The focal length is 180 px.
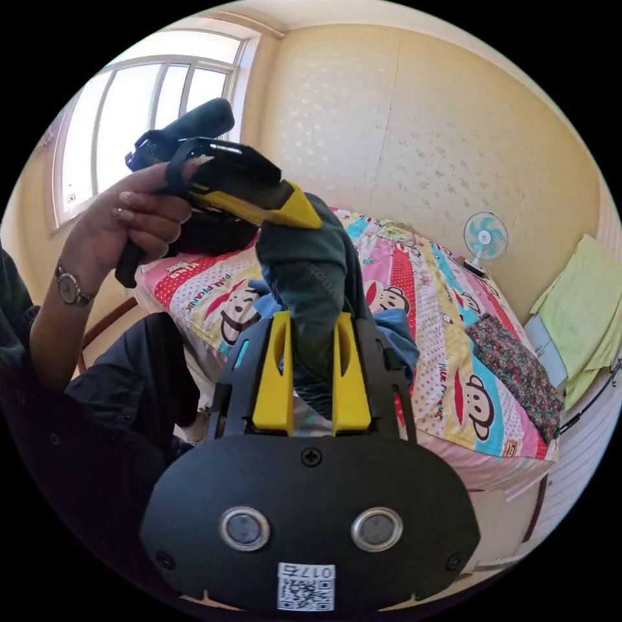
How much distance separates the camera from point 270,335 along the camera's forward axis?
9.6 cm

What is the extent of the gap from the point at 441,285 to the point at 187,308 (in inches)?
36.34

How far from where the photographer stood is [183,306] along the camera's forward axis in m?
0.383

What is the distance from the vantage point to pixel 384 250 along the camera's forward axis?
87.2 centimetres

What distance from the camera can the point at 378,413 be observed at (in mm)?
60

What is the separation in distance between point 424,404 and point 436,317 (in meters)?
0.338

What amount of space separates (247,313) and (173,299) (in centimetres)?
22.2

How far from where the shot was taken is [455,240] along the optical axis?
113.0 centimetres

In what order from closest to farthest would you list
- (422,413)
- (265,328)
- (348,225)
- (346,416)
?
(346,416)
(265,328)
(422,413)
(348,225)

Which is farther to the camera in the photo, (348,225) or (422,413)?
(348,225)

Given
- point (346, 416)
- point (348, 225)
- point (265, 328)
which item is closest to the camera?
point (346, 416)

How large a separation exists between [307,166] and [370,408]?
6.305 feet

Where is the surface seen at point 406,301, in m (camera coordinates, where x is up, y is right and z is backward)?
(0.052, 0.313, -0.536)

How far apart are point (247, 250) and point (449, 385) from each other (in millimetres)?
751

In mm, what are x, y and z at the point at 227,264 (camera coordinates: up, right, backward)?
(171, -262, -532)

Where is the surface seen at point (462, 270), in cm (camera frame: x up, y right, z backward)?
(31.2, 101.3, -92.5)

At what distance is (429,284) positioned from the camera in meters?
0.653

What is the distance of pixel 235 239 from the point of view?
0.594 meters

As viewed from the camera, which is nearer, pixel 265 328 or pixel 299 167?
pixel 265 328

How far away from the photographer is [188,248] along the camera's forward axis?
526 mm

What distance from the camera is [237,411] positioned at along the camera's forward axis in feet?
0.201

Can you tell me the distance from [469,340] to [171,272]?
95.9 cm

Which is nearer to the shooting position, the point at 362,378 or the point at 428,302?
the point at 362,378
